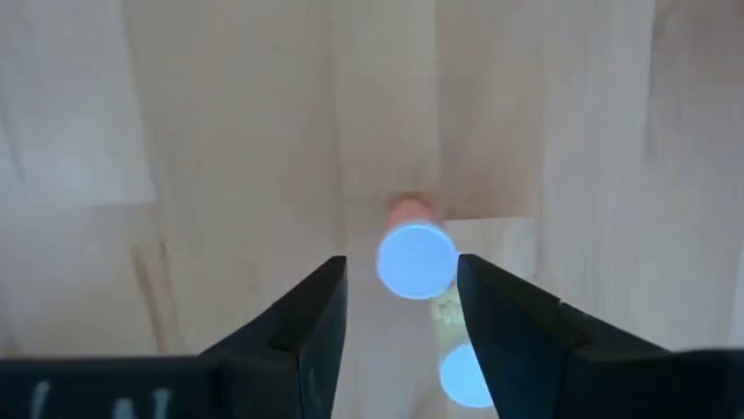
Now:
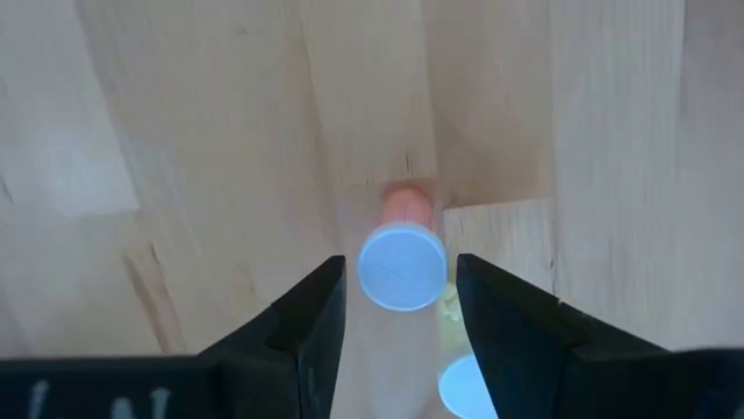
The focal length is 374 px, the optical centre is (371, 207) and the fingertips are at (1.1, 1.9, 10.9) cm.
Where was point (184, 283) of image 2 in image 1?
[189, 276]
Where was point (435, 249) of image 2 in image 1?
[447, 245]
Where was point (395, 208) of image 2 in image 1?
[402, 214]
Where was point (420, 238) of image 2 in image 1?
[435, 233]
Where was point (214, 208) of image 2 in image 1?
[228, 206]
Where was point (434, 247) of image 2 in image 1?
[446, 243]
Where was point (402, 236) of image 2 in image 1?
[419, 231]
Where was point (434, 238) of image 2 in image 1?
[446, 235]
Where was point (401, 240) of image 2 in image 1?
[418, 235]
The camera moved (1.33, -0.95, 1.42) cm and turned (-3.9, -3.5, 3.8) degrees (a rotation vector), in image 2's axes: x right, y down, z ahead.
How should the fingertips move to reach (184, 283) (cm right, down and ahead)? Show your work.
In image 1: (189, 276)
Lens distortion: small
With the camera's turn undone = (189, 276) rotated by (3.9, 3.5, -3.8) degrees = (222, 259)
Shift in x = 222 - 184 = 38 px
Pixels from centre = 222 - 371 = -149 px
Depth = (focal length * move right - pixels from centre * move ahead) / shift = (374 * 1.33 - (-149) * 1.42) / 38 = (497.42 - (-211.58)) / 38 = 709 / 38 = 18.7 cm
Right of the camera = (x - centre x) * depth / focal length = (184 - 371) * 18.7 / 374 = -9.3 cm
Down from the camera = (y - centre y) * depth / focal length = (283 - 207) * 18.7 / 374 = 3.8 cm
From the fingertips = (right, down, depth) - fingertips = (-9.3, 3.8, 18.7) - (1.1, 1.9, 10.9) = (-10.4, 1.9, 7.8) cm
Would closing now pinch that exact spot? no
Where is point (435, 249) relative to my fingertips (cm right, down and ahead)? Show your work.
In image 1: (447, 245)
Lens distortion: small
With the camera's turn undone = (447, 245) rotated by (3.9, 3.5, -3.8) degrees = (472, 214)
Shift in x = 472 - 435 = 37 px
Pixels from centre = 472 - 371 = 101 px
Depth = (focal length * move right - pixels from centre * move ahead) / shift = (374 * 1.33 - 101 * 1.42) / 37 = (497.42 - 143.42) / 37 = 354 / 37 = 9.6 cm
Right of the camera = (x - centre x) * depth / focal length = (435 - 371) * 9.6 / 374 = 1.6 cm
Down from the camera = (y - centre y) * depth / focal length = (249 - 207) * 9.6 / 374 = 1.1 cm
From the fingertips = (right, down, depth) - fingertips = (1.6, 1.1, 9.6) - (1.1, 1.9, 10.9) = (0.5, -0.8, -1.3) cm
Would closing now pinch that exact spot? maybe
